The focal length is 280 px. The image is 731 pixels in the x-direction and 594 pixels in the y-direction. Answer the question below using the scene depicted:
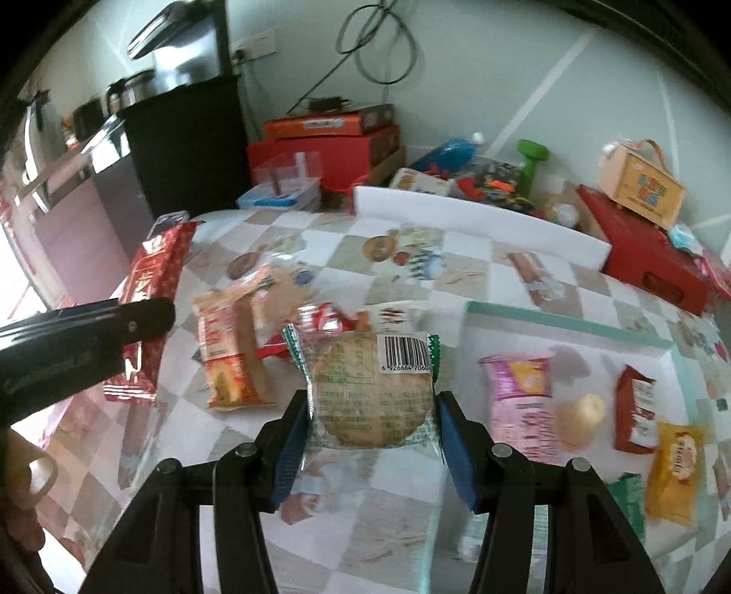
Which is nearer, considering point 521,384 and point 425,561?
point 425,561

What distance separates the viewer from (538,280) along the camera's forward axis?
287 millimetres

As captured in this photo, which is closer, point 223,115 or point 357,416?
point 357,416

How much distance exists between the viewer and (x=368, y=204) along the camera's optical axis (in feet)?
1.316

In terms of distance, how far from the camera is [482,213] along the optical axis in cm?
34.8

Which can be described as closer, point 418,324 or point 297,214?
point 418,324

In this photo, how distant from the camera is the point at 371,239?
1.116ft

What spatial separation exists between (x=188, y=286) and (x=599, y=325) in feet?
1.492

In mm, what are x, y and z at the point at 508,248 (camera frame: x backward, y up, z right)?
(-327, 96, 179)

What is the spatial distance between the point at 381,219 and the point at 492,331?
0.251 metres

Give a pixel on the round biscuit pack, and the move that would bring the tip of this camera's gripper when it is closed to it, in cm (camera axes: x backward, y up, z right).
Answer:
(370, 392), offset (2.4, 1.0, -0.1)

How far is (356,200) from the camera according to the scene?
406 millimetres

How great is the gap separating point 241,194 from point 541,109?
70.6cm

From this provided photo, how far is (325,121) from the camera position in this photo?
1.423ft

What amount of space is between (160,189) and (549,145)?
81.1cm

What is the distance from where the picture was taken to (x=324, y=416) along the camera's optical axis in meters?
0.102

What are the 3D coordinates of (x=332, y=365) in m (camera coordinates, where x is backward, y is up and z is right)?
(-0.111, -0.017, -0.015)

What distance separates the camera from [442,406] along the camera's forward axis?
0.339ft
